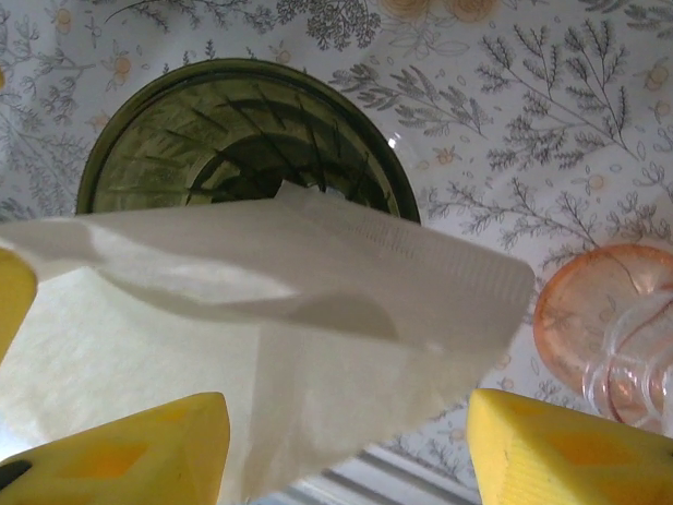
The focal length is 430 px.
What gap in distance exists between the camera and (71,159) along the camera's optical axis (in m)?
0.337

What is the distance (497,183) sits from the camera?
0.278 meters

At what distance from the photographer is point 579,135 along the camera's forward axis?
263 millimetres

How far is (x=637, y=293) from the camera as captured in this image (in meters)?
0.273

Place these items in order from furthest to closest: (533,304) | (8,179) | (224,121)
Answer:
(8,179) → (533,304) → (224,121)

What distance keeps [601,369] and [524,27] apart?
0.666 feet

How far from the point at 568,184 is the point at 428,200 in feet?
0.294

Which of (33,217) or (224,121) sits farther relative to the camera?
(33,217)

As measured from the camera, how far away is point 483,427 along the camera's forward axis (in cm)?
8.5

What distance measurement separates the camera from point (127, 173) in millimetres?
133

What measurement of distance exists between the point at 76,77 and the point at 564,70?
0.345 meters

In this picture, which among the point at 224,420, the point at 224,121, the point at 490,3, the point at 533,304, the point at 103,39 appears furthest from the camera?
the point at 103,39

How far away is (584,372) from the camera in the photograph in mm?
290

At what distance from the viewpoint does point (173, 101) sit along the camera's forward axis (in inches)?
4.75

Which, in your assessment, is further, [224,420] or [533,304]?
[533,304]

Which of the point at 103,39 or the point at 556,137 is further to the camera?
the point at 103,39

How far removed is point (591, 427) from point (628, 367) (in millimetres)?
155

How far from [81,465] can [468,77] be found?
278 mm

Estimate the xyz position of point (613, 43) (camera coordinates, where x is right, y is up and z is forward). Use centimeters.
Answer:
(16.7, 12.6, 24.9)

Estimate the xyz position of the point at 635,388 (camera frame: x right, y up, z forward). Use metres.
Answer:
(0.139, -0.063, 0.194)

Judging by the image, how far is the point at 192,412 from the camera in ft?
0.261

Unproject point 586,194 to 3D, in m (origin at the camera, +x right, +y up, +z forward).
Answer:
(0.160, 0.037, 0.269)

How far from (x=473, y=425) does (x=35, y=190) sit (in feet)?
1.274
